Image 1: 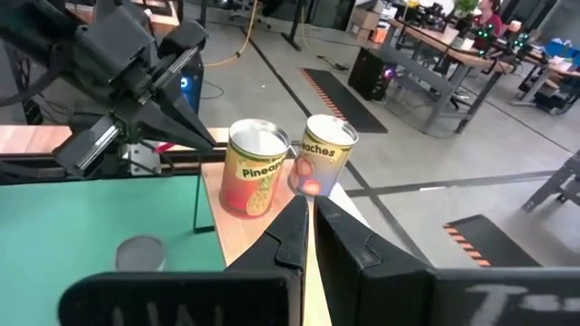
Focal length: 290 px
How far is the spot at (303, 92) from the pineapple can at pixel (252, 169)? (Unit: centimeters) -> 291 centimeters
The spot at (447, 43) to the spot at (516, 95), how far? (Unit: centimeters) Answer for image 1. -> 328 centimeters
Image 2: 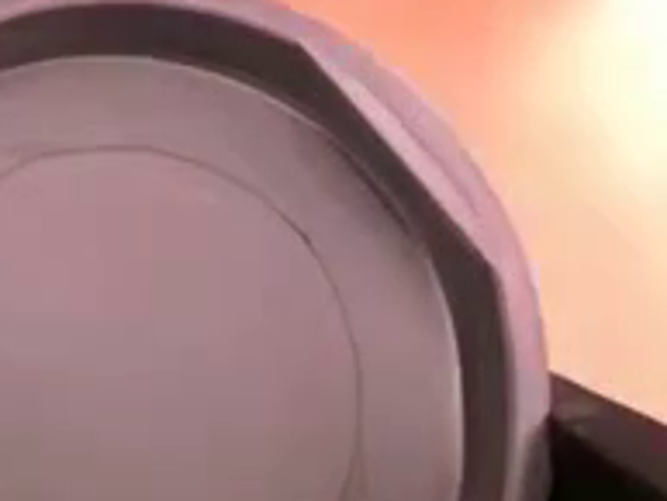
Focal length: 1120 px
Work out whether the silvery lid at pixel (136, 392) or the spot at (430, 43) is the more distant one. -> The spot at (430, 43)
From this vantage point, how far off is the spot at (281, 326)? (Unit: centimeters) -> 10 centimeters
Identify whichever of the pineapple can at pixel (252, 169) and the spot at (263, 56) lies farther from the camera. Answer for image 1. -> The spot at (263, 56)
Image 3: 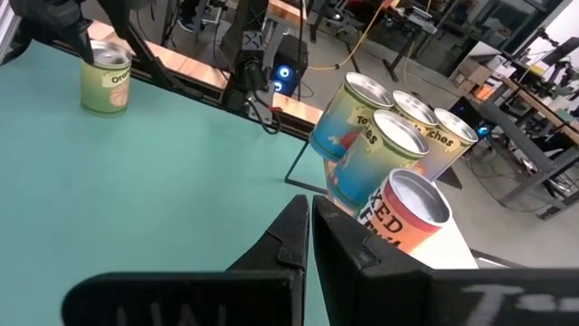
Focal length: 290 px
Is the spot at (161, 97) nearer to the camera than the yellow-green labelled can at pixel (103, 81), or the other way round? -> The yellow-green labelled can at pixel (103, 81)
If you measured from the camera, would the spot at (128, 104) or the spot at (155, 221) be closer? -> The spot at (155, 221)
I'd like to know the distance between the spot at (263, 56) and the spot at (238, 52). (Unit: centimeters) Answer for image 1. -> 32 centimeters
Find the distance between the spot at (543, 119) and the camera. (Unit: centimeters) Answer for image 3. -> 304 centimeters
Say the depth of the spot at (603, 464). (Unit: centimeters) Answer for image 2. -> 9 centimeters
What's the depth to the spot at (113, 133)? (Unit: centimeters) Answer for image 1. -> 26 centimeters
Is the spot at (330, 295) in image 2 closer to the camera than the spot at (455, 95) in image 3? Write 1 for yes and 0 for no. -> 1
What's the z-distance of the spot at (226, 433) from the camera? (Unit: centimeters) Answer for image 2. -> 9 centimeters
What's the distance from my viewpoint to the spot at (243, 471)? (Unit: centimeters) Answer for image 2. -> 9 centimeters
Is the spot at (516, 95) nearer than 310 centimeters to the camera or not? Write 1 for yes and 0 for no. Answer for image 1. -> 0
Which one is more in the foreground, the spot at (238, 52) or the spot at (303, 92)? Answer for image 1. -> The spot at (303, 92)
